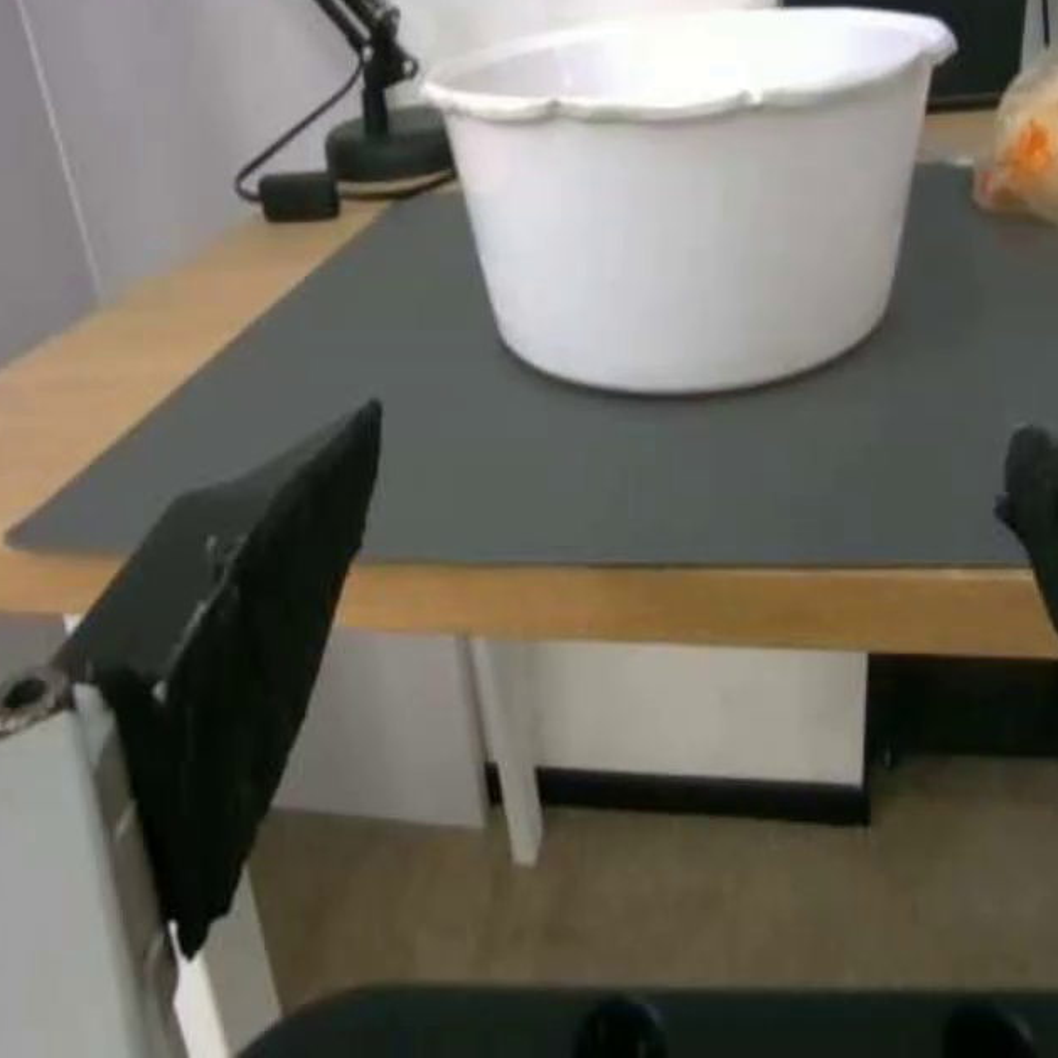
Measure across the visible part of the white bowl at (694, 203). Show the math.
Real size ~ 18.3 cm
Opposite edges: (474, 228), (911, 179)
Size in pixels = sqrt((911 - 474)**2 + (228 - 179)**2) = 440 px
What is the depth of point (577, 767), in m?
1.172
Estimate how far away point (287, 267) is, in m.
0.518
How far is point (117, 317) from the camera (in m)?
0.474
